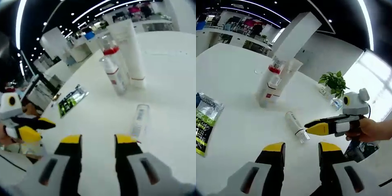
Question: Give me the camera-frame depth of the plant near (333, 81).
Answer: 0.930 m

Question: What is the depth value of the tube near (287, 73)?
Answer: 0.288 m

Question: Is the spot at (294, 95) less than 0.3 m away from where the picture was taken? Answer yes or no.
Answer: no

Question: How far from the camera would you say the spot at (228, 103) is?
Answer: 0.205 m

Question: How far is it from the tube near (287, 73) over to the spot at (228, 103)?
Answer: 0.214 m

